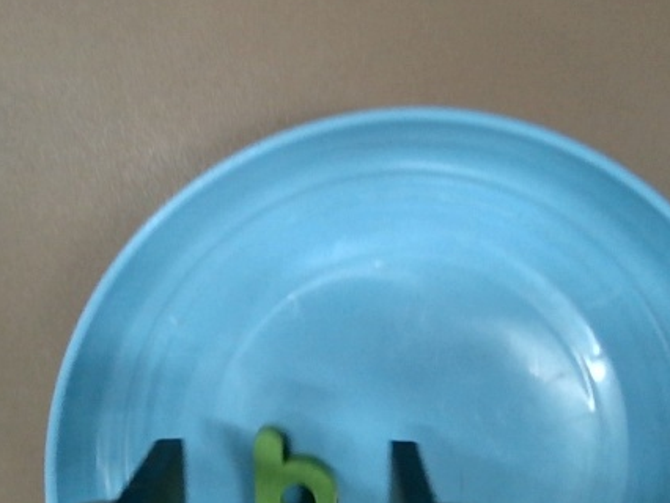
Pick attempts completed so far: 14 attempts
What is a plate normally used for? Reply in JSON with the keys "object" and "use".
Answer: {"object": "plate", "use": "holding or serving food"}
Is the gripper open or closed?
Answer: It is open.
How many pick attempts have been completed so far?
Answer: So far, 14 pick attempts have been completed.
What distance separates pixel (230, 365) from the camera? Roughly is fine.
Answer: 7 inches
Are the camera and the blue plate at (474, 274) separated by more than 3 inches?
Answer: yes
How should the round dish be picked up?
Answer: Grip it by the rim and keep it level so that nothing on it slides off.
